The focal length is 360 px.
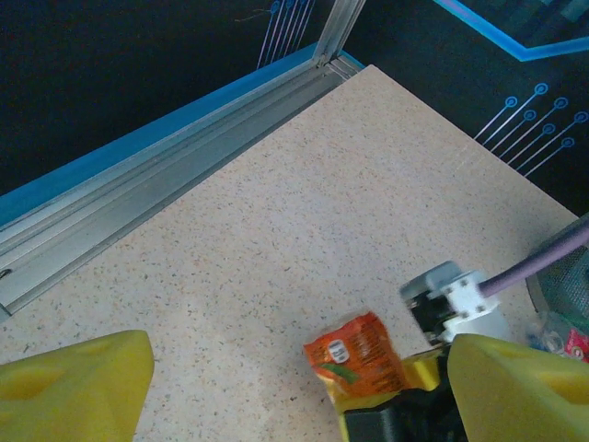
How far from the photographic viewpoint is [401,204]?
477 millimetres

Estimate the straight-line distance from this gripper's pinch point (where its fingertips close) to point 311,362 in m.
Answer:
0.175

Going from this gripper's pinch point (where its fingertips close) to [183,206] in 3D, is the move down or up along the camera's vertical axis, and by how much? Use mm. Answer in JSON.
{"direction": "up", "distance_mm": 48}

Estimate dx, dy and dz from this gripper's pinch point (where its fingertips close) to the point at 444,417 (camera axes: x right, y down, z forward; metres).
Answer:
(0.076, 0.067, 0.089)

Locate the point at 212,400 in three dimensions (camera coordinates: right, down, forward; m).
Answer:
(-0.063, 0.138, 0.274)

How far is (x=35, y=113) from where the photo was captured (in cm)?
28.8

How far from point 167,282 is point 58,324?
8.5 cm

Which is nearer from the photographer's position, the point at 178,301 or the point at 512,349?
the point at 512,349

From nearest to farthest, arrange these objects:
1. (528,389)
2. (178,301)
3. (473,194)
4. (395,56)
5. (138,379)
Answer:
(528,389), (138,379), (178,301), (473,194), (395,56)

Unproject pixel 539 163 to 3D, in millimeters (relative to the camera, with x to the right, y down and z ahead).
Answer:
(424, -99, 613)

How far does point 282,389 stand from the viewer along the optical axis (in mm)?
296

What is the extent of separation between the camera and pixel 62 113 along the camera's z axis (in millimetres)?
309

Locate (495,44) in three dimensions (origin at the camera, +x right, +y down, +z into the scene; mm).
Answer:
(315, -275, 554)

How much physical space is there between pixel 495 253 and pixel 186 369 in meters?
0.425

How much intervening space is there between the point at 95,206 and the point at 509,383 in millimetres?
362

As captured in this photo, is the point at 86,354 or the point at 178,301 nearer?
the point at 86,354

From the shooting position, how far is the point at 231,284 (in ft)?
1.090

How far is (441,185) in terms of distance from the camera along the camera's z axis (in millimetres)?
533

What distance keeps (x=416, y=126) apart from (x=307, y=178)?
26.8cm

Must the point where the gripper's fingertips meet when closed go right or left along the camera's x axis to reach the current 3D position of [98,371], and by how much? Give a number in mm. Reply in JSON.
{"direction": "left", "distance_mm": 40}

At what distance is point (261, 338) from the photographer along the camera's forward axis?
1.032 ft

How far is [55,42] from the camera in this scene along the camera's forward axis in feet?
0.861

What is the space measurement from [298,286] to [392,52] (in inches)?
19.71

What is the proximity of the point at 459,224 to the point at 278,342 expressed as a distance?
1.055ft

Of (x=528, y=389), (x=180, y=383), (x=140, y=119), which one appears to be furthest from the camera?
(x=140, y=119)

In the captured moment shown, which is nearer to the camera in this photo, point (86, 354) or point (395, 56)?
point (86, 354)

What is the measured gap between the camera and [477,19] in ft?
1.805
